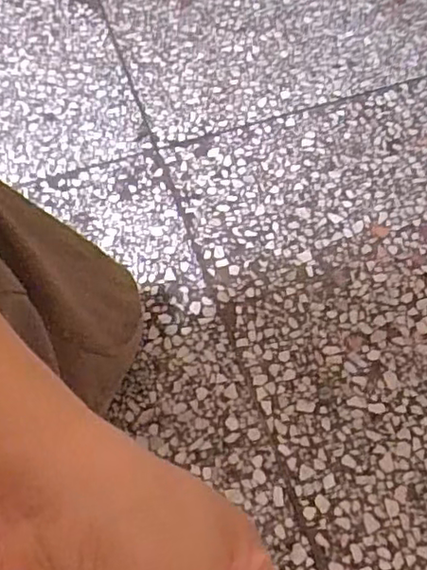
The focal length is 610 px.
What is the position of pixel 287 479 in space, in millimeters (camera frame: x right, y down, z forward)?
(75, 198, 616)

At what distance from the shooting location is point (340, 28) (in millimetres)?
1014

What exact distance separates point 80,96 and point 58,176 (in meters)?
0.17

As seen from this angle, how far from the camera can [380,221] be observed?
787 millimetres

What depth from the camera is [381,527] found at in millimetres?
586

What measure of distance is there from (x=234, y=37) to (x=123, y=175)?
1.144 feet

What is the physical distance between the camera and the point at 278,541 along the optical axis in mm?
584

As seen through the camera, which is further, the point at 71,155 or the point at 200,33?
the point at 200,33

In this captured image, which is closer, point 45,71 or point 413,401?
point 413,401

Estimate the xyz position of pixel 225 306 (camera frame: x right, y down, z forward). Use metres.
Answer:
(0.015, 0.026, 0.732)

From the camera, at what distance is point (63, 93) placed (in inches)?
37.76

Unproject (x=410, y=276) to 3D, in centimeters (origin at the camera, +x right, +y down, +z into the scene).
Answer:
(24.3, -1.0, 73.8)

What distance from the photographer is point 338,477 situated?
61.4 centimetres

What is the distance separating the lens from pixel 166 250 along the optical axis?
78.1 centimetres

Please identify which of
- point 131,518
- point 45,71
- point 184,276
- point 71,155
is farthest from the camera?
point 45,71

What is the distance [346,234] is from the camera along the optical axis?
0.78 metres

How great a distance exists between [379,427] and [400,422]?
23 millimetres

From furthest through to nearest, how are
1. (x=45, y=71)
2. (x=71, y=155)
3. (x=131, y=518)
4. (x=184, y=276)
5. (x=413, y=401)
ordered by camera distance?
(x=45, y=71) → (x=71, y=155) → (x=184, y=276) → (x=413, y=401) → (x=131, y=518)

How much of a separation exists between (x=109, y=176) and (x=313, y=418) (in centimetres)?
44.0

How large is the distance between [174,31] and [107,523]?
99.3cm

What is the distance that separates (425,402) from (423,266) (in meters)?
0.18

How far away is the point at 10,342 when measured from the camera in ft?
0.64
